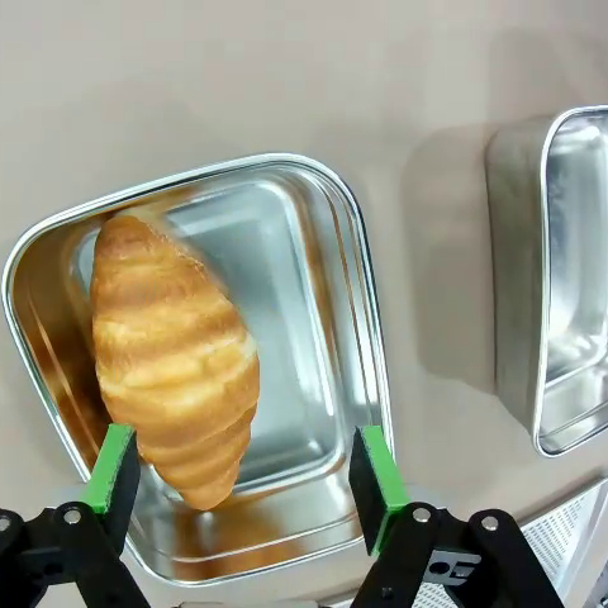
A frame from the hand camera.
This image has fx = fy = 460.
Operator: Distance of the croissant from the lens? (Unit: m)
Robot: 0.173
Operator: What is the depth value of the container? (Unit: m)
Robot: 0.217
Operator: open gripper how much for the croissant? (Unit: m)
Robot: 0.067
